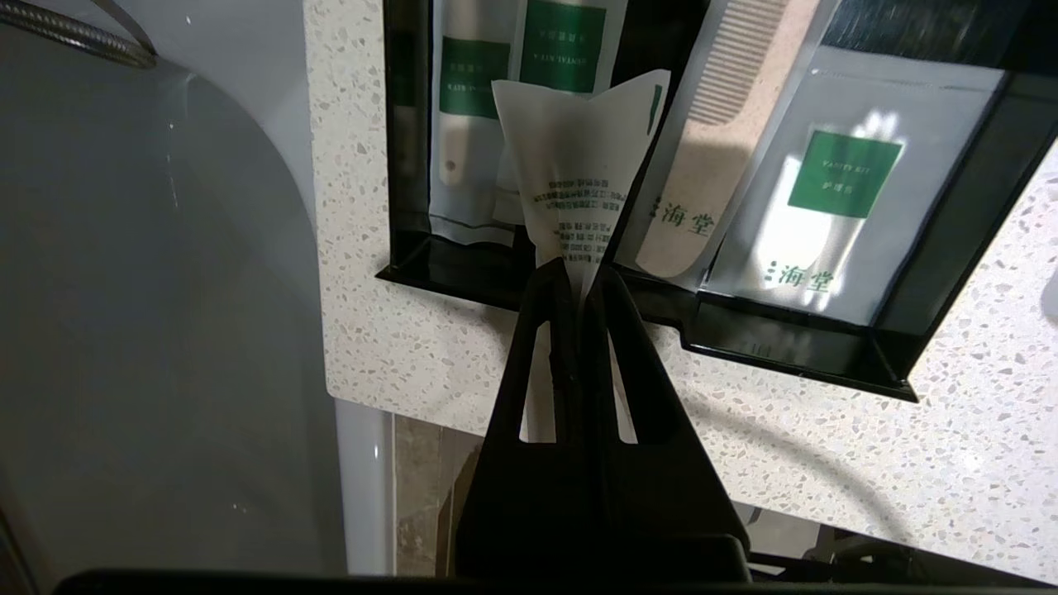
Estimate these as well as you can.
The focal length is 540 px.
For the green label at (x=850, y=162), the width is 28 mm.
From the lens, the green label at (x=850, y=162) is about 188 mm away.
